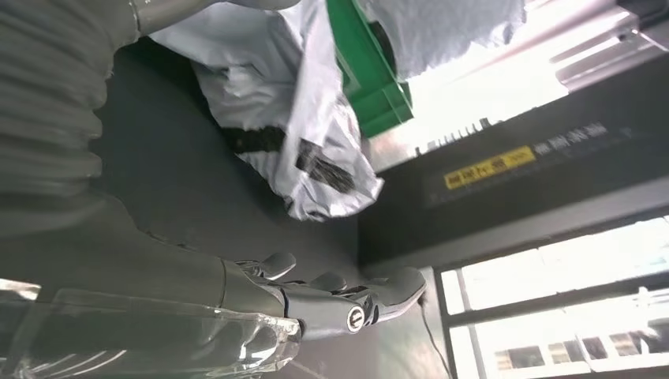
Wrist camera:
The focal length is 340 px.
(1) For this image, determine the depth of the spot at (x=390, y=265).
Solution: I'd say 39.1 cm.
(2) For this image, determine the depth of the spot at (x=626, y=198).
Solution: I'd say 29.7 cm.
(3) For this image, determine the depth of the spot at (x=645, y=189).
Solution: I'd say 28.9 cm.
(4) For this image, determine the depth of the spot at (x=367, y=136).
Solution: I'd say 68.3 cm.
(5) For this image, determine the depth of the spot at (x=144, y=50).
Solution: I'd say 23.5 cm.
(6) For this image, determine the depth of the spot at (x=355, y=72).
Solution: I'd say 62.1 cm.
